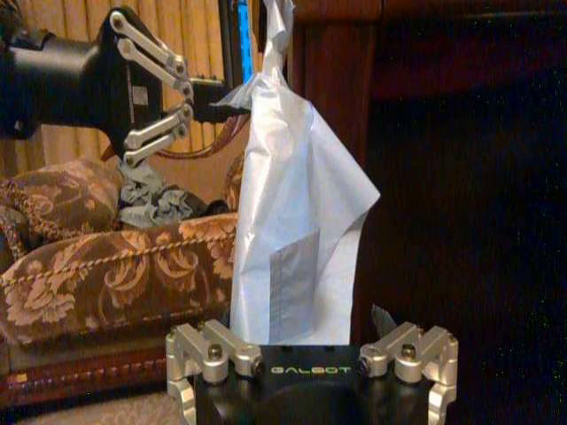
**Looking at this photo, is pixel [124, 390] or pixel [67, 270] farther from where the picture was taken?**
Pixel [124, 390]

**what is distance of pixel [201, 59] to the camera**
Approx. 228.7cm

**what is distance of pixel [58, 204] to the camera**
Approx. 100.1cm

**Relative to the camera, is pixel [212, 265] farther off than pixel [75, 67]? True or false?**
True

**Pixel [131, 401] is how far from the camera?**
Approx. 101.4cm

**In the actual world, pixel [67, 270] is how far from pixel [212, 265]?**
Approx. 43.5cm

